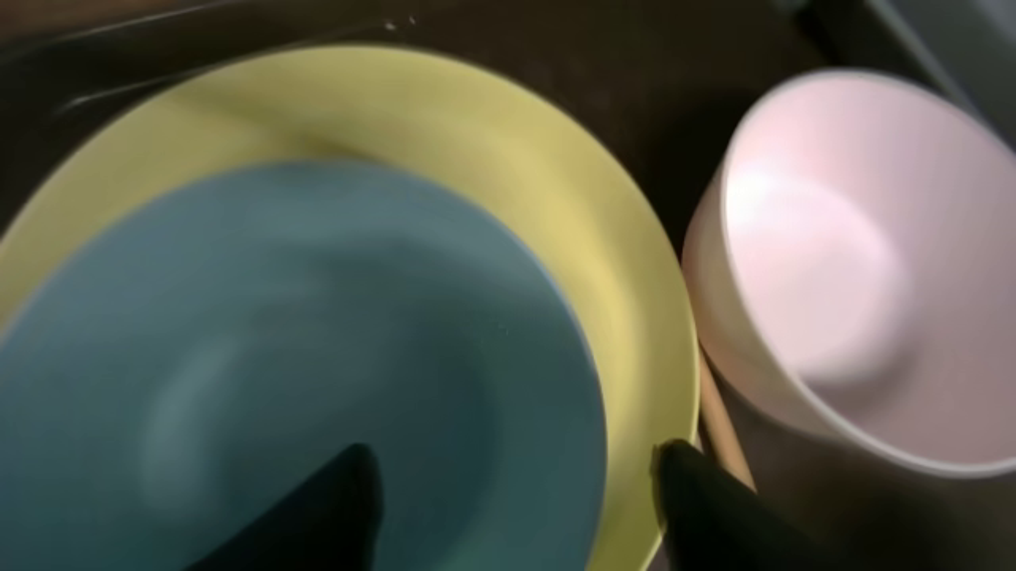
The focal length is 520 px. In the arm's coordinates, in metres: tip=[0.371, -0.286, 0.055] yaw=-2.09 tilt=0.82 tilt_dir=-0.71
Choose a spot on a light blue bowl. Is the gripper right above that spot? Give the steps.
Light blue bowl: at (308, 311)
Spot straight below the gripper: (469, 469)
Error right in the image ≈ -0.049 m
Error up in the image ≈ 0.043 m
Image right, in the arm's axes = (cos(yaw), sin(yaw)) = (cos(-2.09), sin(-2.09)) = (-0.496, -0.868)
Image up, in the arm's axes = (-sin(yaw), cos(yaw)) = (0.868, -0.496)
Move = error right × image right + error up × image up = -0.049 × (-0.496, -0.868) + 0.043 × (0.868, -0.496) = (0.062, 0.021) m
Goal = tip + move = (0.371, -0.286) + (0.062, 0.021) = (0.433, -0.265) m
Distance to move = √(0.062² + 0.021²) = 0.065 m
Lined up (within 0.02 m)? 0.065 ≥ 0.02, so no
